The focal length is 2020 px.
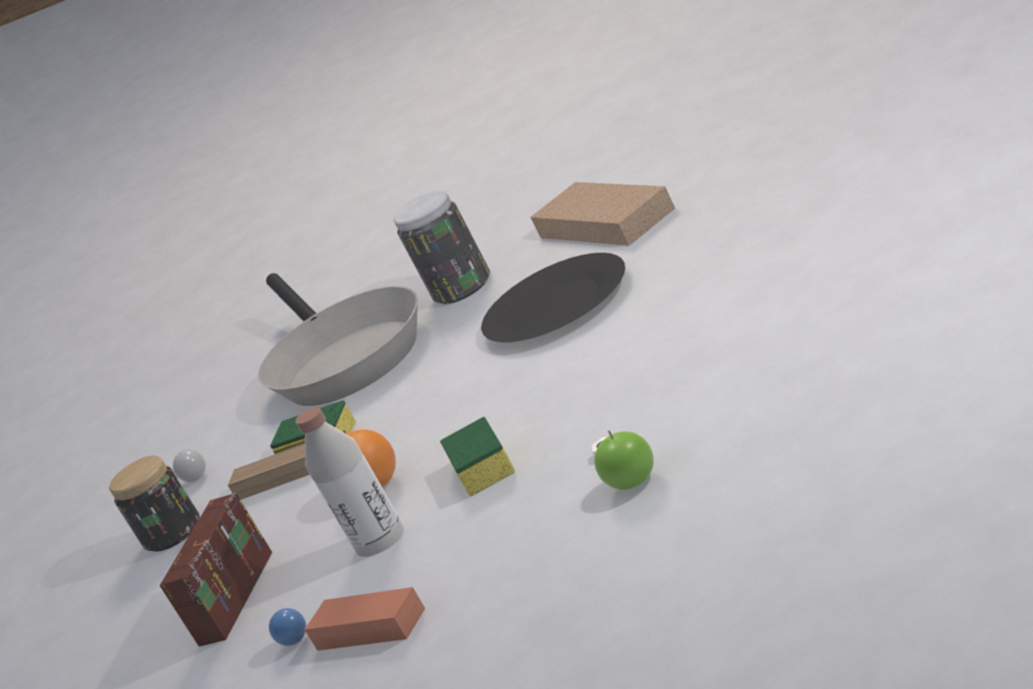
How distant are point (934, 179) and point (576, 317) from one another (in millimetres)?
462

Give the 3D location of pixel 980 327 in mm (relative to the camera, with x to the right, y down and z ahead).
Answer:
(475, -18, 2073)

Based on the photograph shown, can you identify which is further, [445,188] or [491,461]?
[445,188]

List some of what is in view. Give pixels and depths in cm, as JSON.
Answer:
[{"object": "pan", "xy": [340, 344], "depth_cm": 280.0}, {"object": "bottle", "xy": [349, 486], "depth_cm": 219.9}]

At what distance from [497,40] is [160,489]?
1.534 m

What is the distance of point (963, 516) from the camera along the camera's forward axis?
5.915 ft

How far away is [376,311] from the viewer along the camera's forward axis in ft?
9.188

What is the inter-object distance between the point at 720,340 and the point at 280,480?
0.583 metres

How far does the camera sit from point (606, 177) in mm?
2903

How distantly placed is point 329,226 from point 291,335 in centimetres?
49.4

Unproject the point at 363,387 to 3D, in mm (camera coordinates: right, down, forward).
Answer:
(-200, 56, 2641)

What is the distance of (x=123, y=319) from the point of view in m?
3.322

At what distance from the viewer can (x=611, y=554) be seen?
2.014 metres

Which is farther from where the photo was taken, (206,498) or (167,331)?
(167,331)

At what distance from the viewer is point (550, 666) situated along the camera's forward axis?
1893mm

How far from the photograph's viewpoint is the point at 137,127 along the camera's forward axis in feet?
14.471

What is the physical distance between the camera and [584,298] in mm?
2563

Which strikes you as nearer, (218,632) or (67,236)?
(218,632)
